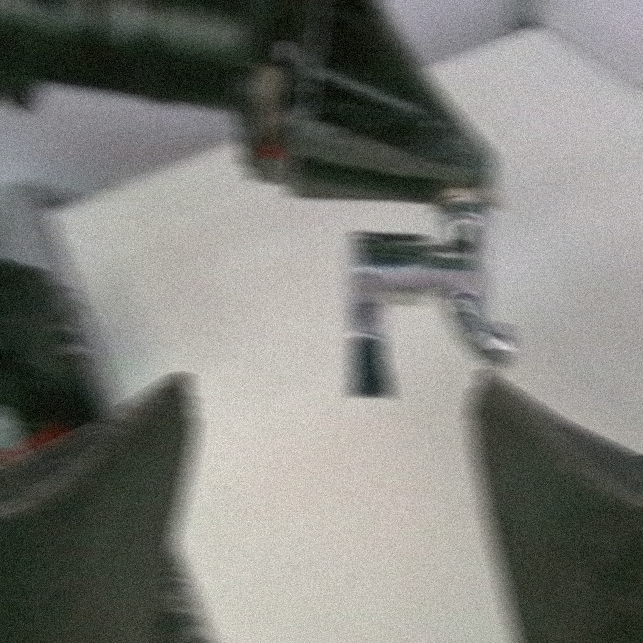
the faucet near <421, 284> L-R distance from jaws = right: 1.3 inches
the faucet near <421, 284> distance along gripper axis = 2.9 inches
